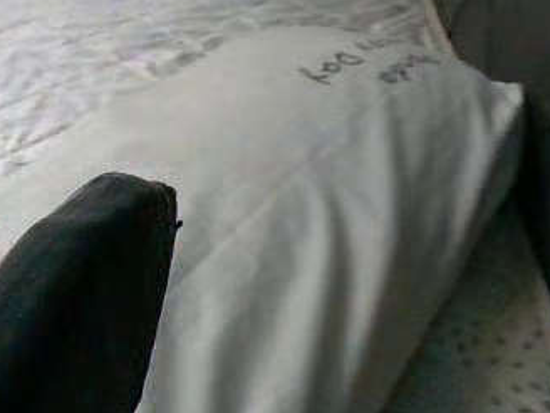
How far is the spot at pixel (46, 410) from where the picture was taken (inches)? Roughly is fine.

3

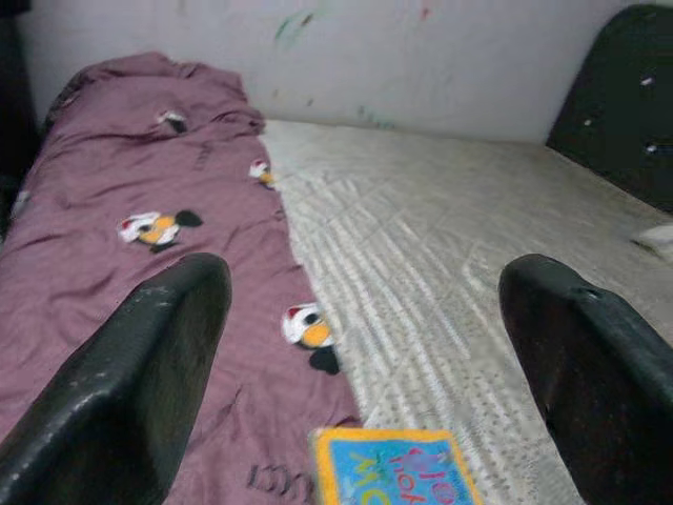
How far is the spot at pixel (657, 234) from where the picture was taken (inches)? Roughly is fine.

43

